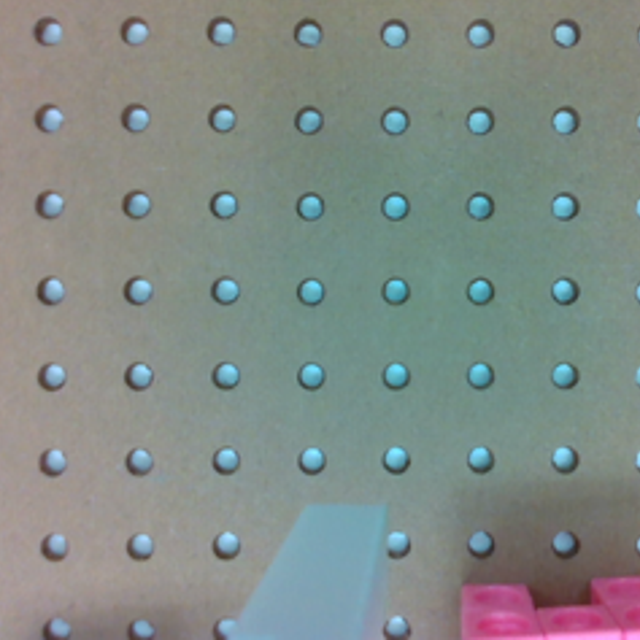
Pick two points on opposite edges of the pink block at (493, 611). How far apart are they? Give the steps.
Actual size: about 1.9 cm
Edge pixels: (463, 611), (533, 611)
Size in the image = 533 - 463 = 70 px
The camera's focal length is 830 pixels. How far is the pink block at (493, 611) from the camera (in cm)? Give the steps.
Distance = focal length * actual size / size in the image = 830 * 1.9 / 70 = 22.5 cm
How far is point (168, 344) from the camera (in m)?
0.246
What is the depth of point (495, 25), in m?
0.246
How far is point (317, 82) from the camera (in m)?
0.245
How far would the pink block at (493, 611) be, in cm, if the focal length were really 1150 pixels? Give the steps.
Distance = focal length * actual size / size in the image = 1150 * 1.9 / 70 = 31.2 cm
